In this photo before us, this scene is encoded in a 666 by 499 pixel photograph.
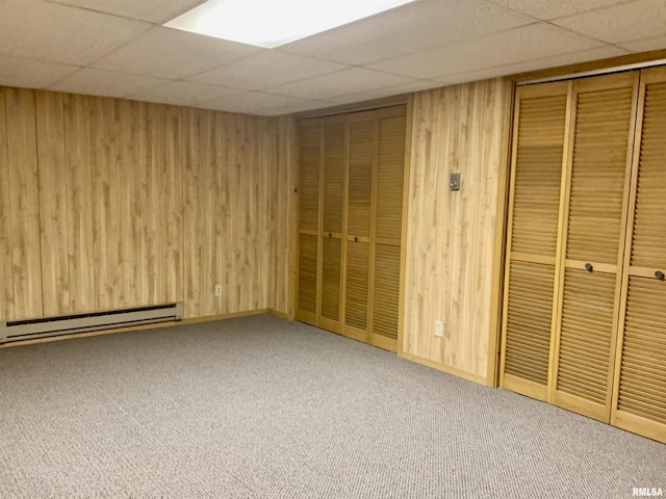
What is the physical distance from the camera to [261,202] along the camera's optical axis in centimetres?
590

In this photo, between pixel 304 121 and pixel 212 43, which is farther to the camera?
pixel 304 121

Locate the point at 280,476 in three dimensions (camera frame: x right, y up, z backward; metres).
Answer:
(-0.25, -1.10, -2.54)

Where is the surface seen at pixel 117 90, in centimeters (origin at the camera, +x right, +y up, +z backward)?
(-178, 131, -434)

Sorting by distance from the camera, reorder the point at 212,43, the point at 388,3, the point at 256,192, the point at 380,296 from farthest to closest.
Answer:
the point at 256,192 → the point at 380,296 → the point at 212,43 → the point at 388,3

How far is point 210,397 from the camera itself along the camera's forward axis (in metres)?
3.51

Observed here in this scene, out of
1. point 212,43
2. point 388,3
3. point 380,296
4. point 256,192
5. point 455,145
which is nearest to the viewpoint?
point 388,3

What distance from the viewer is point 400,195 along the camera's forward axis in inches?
176

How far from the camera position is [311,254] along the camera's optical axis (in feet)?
17.9

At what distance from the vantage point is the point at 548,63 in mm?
3189

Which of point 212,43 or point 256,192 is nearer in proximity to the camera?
point 212,43

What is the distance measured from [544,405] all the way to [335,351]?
1.78m

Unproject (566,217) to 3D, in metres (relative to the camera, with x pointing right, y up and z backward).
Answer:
(1.49, 0.20, -3.36)

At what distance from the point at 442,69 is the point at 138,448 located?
9.39ft

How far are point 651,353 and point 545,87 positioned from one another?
1.76 metres

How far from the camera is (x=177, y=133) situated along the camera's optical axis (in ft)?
17.2

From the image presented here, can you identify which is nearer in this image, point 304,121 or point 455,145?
point 455,145

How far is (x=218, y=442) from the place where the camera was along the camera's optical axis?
2.88 meters

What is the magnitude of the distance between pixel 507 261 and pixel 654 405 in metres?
1.23

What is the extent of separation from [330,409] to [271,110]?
3125 mm

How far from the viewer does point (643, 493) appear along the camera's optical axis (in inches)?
97.4

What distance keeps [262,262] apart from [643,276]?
3.93 meters

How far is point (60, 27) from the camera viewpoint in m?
2.62
